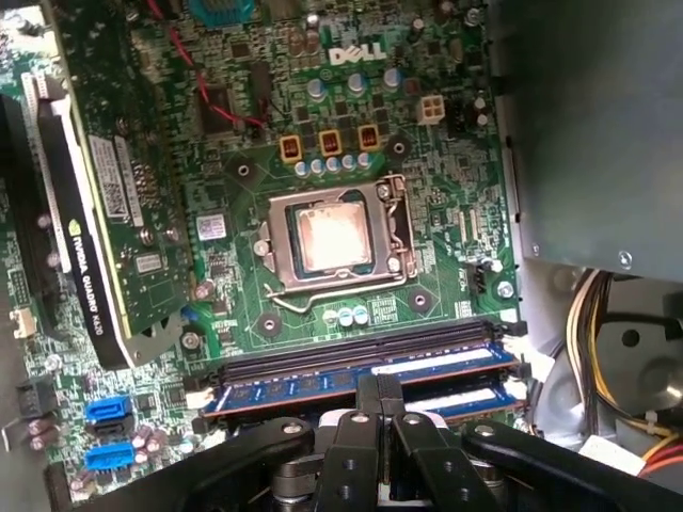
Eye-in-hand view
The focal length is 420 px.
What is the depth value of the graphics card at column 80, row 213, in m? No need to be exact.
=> 0.13 m.
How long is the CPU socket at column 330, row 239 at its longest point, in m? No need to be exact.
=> 0.07 m.
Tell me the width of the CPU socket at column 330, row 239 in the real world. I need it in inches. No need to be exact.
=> 2 in.
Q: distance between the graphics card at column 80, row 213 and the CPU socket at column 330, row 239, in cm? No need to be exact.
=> 10 cm.
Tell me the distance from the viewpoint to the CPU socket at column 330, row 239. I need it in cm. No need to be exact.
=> 20 cm.
